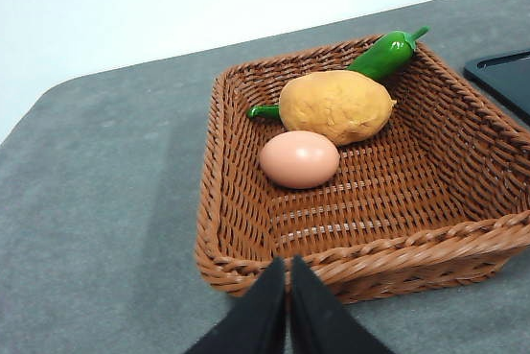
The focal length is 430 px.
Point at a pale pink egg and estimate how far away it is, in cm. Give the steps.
Pixel: (300, 158)
Edges: (260, 154), (337, 165)
Size in the image = sqrt((337 - 260)^2 + (165 - 154)^2) = 78 px
Actual size ≈ 5.8 cm
Depth = focal length * actual size / size in the image = 430 * 5.8 / 78 = 32.0 cm
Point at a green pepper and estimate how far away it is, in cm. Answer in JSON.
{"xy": [385, 54], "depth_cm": 38.6}
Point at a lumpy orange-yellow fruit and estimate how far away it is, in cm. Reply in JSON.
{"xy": [336, 106], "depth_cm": 33.9}
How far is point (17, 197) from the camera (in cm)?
41.4
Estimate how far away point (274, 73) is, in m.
0.44
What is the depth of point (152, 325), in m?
0.26
